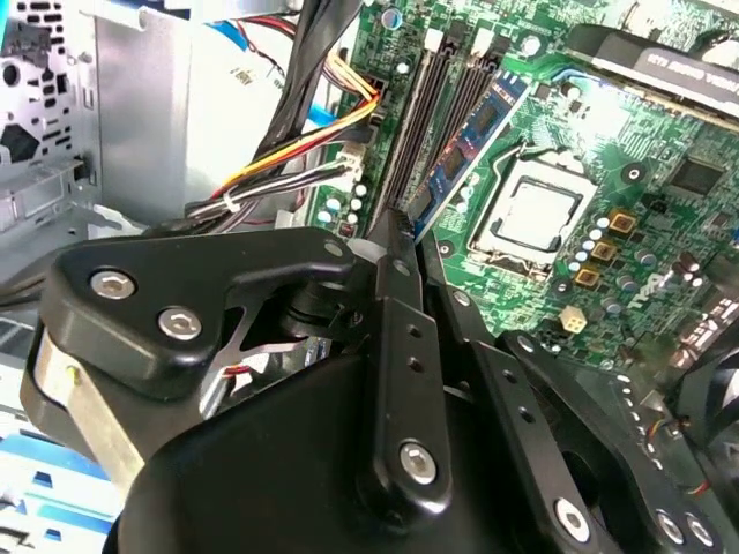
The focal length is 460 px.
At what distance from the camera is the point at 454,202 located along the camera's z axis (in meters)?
0.254

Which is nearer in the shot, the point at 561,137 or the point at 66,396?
the point at 66,396

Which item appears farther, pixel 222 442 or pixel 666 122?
pixel 666 122

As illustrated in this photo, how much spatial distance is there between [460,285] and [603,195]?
0.094m

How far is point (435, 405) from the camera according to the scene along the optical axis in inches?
3.09

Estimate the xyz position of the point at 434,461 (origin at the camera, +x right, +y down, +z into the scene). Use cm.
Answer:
(1.0, 2.8, 6.8)

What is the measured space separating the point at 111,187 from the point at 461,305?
269 millimetres

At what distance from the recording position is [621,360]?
29.7 centimetres

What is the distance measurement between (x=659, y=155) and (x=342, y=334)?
0.204 metres

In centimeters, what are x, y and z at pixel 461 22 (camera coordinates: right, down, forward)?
(4.0, -10.6, 19.2)

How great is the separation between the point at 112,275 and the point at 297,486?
0.046 m

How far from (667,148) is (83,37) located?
0.314 m

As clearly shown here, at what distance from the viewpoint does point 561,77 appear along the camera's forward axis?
21.1 cm

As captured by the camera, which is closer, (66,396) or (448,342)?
(66,396)

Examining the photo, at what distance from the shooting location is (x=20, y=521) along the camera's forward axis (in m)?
0.185

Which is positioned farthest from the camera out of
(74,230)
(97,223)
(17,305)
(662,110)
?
(74,230)

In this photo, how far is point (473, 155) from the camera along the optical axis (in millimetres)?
148

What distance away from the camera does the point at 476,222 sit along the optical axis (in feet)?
0.838

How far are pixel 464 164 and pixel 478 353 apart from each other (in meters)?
0.075

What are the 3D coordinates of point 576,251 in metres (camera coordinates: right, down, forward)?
(0.118, -0.013, 0.259)

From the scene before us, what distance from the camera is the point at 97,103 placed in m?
0.270

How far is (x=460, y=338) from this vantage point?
4.31 inches

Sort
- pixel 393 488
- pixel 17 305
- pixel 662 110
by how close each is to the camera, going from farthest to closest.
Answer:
pixel 662 110 → pixel 17 305 → pixel 393 488
